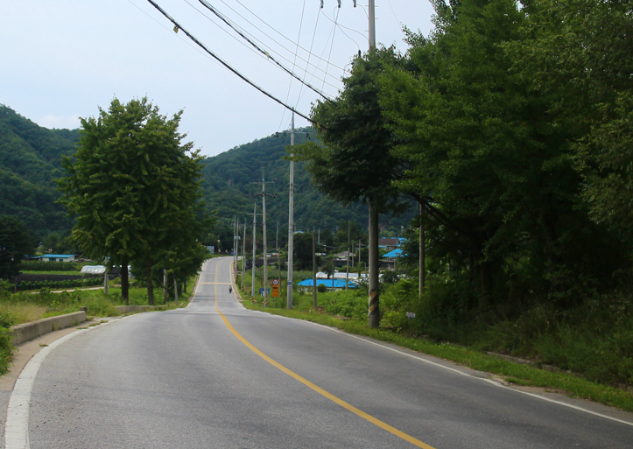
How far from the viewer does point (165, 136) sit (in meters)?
42.6

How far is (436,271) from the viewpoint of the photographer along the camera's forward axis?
30.4m

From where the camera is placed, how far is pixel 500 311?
20584mm

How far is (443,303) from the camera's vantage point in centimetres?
2462

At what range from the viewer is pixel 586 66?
11641 mm

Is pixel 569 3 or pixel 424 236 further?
pixel 424 236

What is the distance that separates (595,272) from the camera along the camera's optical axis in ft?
60.1

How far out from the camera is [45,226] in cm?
7023

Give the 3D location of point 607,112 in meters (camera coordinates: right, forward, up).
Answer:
(5.06, 13.70, 1.96)

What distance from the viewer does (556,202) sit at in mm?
17835

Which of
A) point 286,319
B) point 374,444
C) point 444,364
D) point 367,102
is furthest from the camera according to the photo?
point 286,319

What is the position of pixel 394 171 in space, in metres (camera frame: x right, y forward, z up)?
(2.49, 24.79, 1.72)

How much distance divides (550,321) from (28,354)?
11.1 m

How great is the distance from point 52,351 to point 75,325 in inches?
337

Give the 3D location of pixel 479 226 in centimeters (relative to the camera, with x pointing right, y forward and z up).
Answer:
(489, 2344, -5)

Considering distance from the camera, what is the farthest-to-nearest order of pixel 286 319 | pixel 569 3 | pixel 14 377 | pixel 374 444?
pixel 286 319 > pixel 569 3 > pixel 14 377 > pixel 374 444

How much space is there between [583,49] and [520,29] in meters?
4.16

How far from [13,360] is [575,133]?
11.9 meters

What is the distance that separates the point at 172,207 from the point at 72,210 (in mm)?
5653

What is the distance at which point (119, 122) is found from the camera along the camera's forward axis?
42112 mm

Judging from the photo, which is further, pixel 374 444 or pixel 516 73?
pixel 516 73

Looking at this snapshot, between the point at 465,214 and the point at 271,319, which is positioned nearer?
the point at 465,214

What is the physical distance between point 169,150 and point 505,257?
85.3 ft
